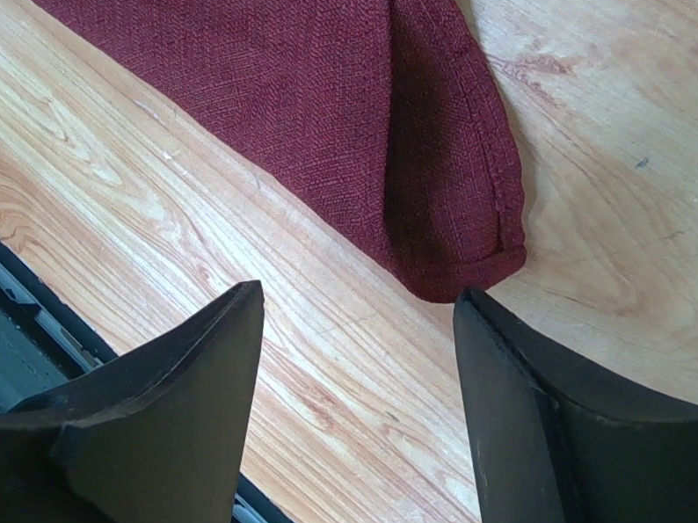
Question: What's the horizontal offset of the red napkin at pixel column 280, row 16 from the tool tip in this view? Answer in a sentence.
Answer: The lateral offset of the red napkin from the gripper fingertips is 24 mm to the left.

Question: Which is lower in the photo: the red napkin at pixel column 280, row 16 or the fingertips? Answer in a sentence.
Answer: The fingertips are lower in the photo.

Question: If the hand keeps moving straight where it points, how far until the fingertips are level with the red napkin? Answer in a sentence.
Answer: Projected onto the approach axis, the distance from the fingertips to the red napkin comes to 83 mm.

